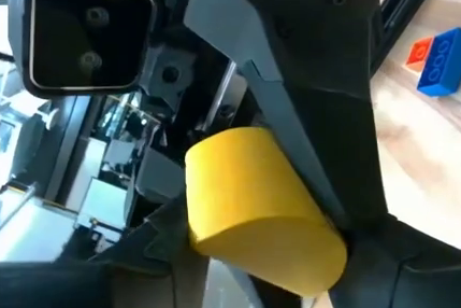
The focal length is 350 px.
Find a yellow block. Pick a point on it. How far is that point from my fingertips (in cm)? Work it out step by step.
Where the fingertips would meet: pixel (258, 194), depth ≈ 11.0 cm
Yellow block: pixel (254, 218), depth ≈ 6.6 cm
Ahead = object depth - fingertip depth = 6.6 - 11.0 = -4.4 cm
Right of the fingertips ≈ -0.5 cm
Down from the fingertips ≈ -0.3 cm
Straight-line distance = √(ahead² + right² + down²) = √((-4.4)² + (-0.5)² + (-0.3)²) = 4.4 cm
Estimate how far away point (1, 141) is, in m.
3.863
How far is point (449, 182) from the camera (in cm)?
30.8
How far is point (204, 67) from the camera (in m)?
0.148
